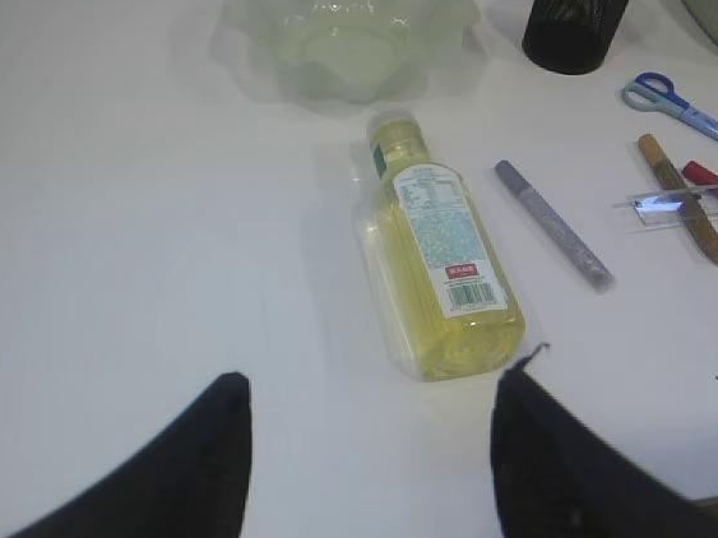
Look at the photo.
Left or right: where is the bottle at <443, 264> relative to the jaws? Tell me briefly.

right

Say the depth of the bottle at <443, 264>. Tell me briefly.

Estimated at 36.5 cm.

